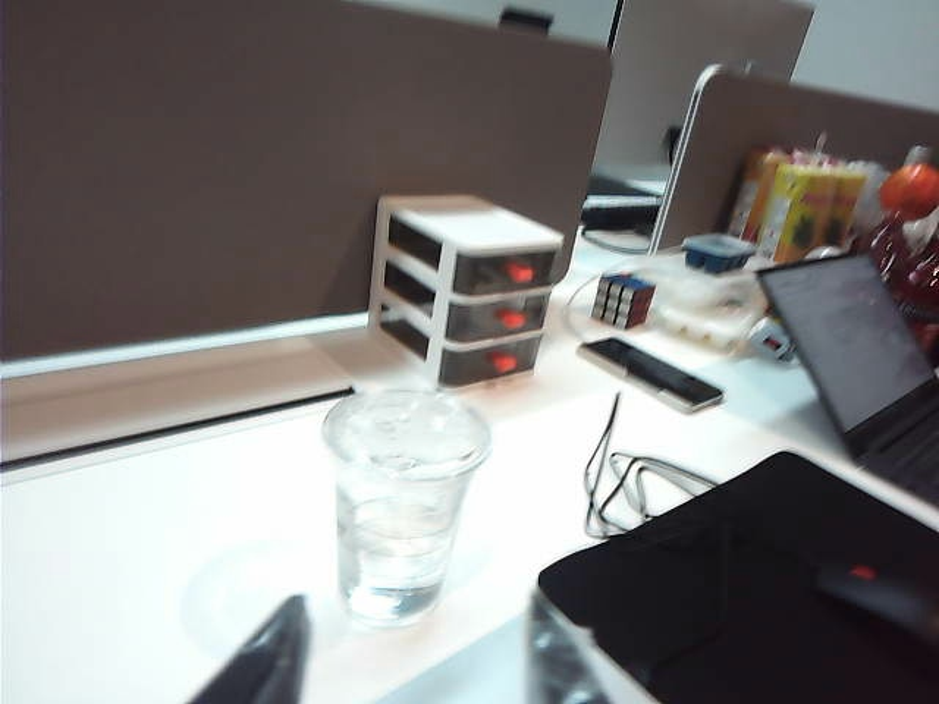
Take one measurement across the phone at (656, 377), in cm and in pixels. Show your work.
Physical size ~ 16.5 cm
Edges: (587, 343), (711, 405)
Size in pixels = sqrt((711 - 587)**2 + (405 - 343)**2) = 139 px
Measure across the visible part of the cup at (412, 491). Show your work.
Physical size ~ 13.3 cm
Edges: (402, 392), (425, 612)
Size in pixels = sqrt((425 - 402)**2 + (612 - 392)**2) = 221 px
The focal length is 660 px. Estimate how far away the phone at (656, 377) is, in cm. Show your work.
Depth = focal length * physical size / size in pixels = 660 * 16.5 / 139 = 78.3 cm
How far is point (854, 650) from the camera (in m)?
0.43
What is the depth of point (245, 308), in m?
0.68
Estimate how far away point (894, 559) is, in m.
0.53
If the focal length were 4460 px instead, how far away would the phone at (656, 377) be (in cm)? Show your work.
Depth = focal length * physical size / size in pixels = 4460 * 16.5 / 139 = 529.4 cm
